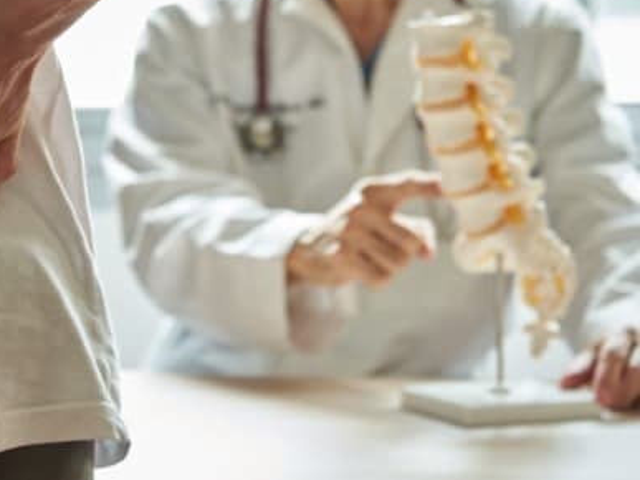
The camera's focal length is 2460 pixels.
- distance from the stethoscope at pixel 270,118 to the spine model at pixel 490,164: 1.8 ft
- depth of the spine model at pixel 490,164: 6.5 ft
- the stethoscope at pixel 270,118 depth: 8.2 ft
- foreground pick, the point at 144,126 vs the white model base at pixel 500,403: The white model base at pixel 500,403
